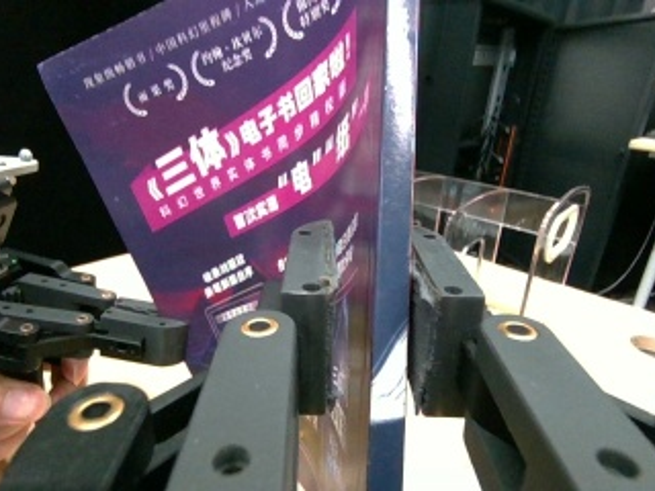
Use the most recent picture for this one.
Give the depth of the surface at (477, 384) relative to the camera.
Approx. 7.2 centimeters.

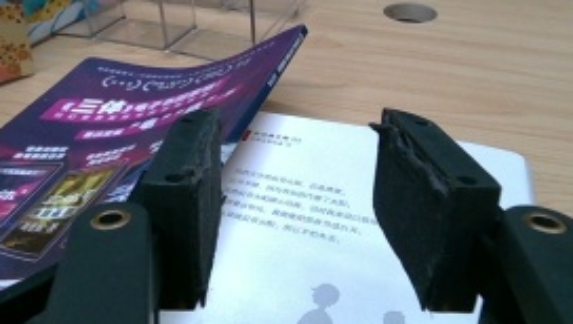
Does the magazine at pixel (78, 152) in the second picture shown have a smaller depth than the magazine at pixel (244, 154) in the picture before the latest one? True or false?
False.

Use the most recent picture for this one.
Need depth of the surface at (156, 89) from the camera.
Approx. 32.0 centimeters.

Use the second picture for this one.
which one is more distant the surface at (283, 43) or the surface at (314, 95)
The surface at (314, 95).

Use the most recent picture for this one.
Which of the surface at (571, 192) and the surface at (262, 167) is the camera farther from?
The surface at (571, 192).

